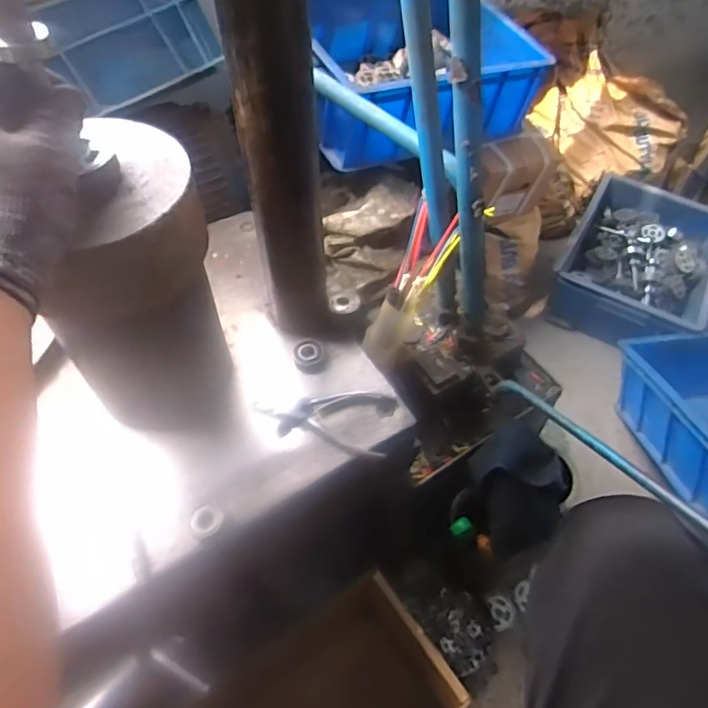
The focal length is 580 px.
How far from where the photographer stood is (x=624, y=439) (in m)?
1.06

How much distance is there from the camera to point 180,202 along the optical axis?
1.330ft

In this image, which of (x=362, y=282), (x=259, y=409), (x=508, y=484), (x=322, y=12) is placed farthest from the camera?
(x=322, y=12)

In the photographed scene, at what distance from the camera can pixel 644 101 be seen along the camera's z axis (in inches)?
50.00

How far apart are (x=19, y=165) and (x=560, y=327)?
103.0 centimetres

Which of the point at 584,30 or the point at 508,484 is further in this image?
the point at 584,30

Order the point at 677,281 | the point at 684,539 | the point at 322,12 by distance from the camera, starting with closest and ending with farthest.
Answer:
1. the point at 684,539
2. the point at 322,12
3. the point at 677,281

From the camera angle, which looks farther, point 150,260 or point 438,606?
point 438,606

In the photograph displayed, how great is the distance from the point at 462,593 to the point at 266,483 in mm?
477

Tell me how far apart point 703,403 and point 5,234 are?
3.656 ft

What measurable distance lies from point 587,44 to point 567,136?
205mm

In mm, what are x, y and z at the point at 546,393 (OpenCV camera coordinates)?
(281, 56, 817)

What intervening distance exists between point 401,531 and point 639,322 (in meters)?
0.59

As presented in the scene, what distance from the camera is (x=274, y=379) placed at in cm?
62.0

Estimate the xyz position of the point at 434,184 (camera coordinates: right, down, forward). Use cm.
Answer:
(8.8, -18.4, 60.7)

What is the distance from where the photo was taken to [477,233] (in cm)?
59.4

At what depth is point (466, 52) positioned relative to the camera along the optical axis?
0.46 meters

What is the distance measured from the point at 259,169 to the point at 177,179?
3.34 inches

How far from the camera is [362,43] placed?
0.97 meters

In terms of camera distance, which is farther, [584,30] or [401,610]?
[584,30]

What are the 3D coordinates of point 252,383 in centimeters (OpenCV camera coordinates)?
(-10.4, 2.9, 61.8)

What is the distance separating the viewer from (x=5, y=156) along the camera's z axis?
315mm

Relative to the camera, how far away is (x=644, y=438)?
96.9 centimetres
